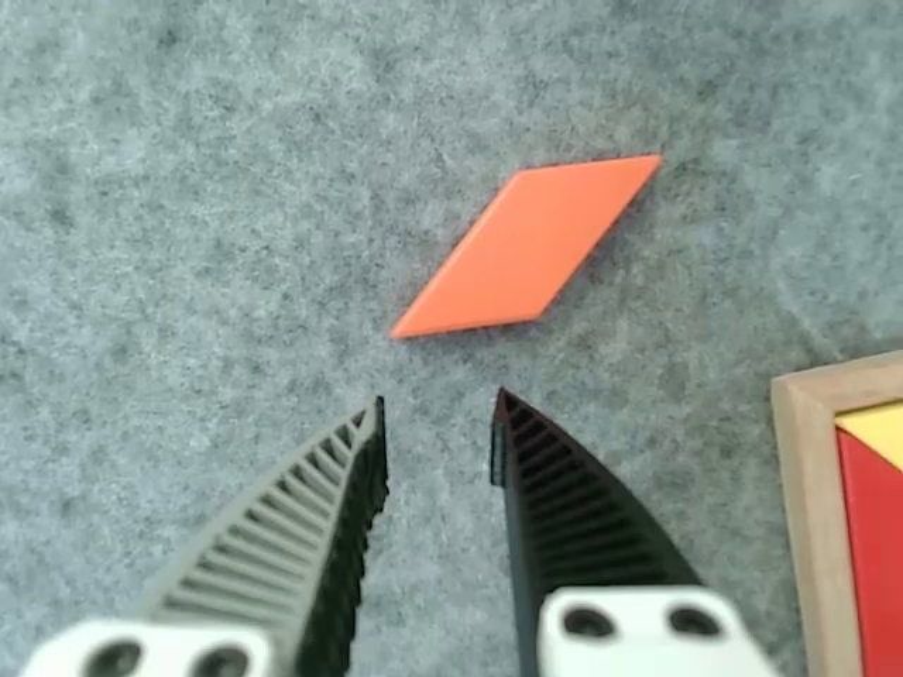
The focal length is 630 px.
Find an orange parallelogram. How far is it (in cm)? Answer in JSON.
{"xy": [525, 247], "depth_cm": 14.9}
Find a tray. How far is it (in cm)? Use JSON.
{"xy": [800, 480], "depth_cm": 16.2}
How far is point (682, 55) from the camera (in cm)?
15.6
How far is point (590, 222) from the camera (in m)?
0.150
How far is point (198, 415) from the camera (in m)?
0.156
